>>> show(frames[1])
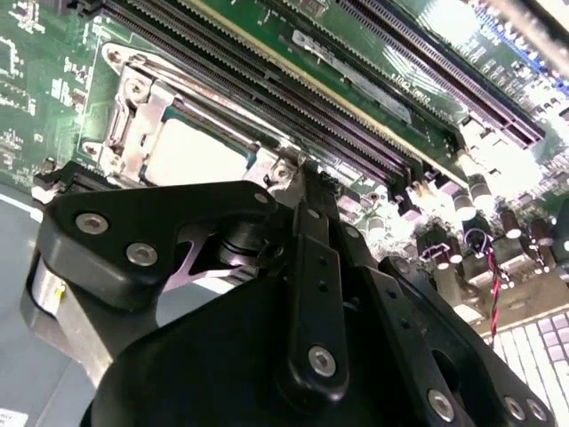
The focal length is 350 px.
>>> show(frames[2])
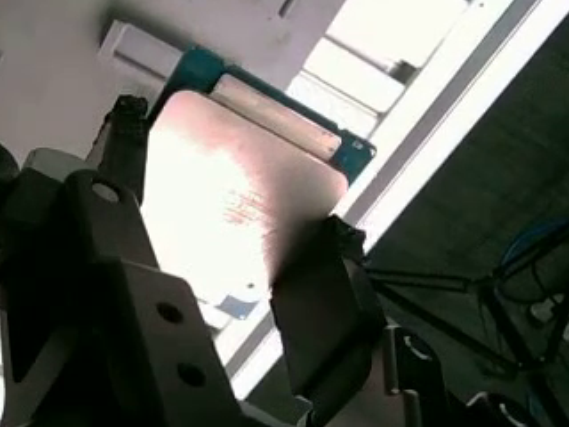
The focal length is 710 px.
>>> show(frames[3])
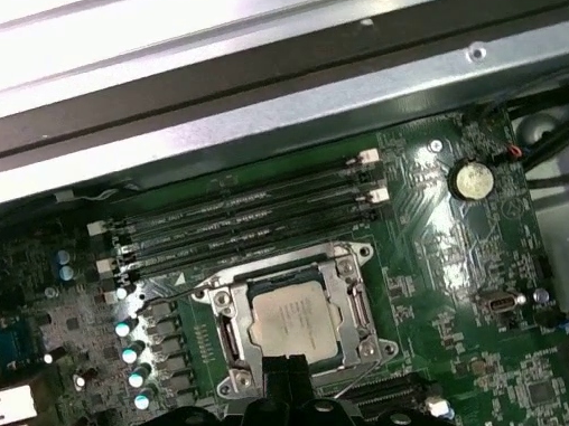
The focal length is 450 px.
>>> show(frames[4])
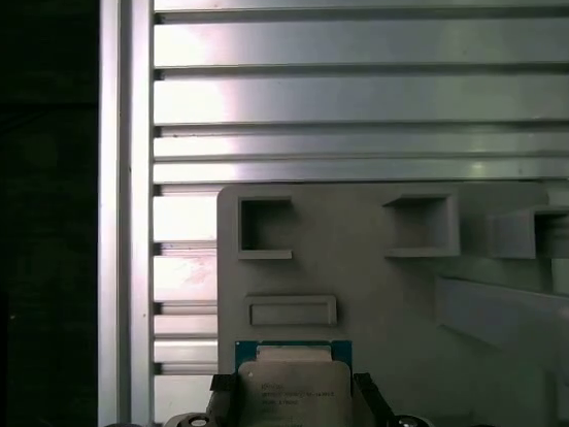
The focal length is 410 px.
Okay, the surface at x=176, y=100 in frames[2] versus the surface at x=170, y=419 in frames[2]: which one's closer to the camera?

The surface at x=170, y=419 in frames[2] is the nearer one.

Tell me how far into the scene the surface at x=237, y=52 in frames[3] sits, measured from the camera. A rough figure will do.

Approximately 9 cm.

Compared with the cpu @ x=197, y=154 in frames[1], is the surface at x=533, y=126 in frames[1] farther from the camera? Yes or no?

no

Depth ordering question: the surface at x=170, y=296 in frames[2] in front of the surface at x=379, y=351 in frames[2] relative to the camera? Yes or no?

yes

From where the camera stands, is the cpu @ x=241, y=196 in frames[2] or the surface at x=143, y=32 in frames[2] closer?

The cpu @ x=241, y=196 in frames[2] is in front.

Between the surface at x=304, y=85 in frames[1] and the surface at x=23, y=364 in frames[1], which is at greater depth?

The surface at x=23, y=364 in frames[1] is farther.

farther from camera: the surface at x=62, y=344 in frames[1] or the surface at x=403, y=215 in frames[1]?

I think the surface at x=403, y=215 in frames[1].

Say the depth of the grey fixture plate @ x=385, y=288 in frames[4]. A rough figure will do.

Roughly 27 cm.

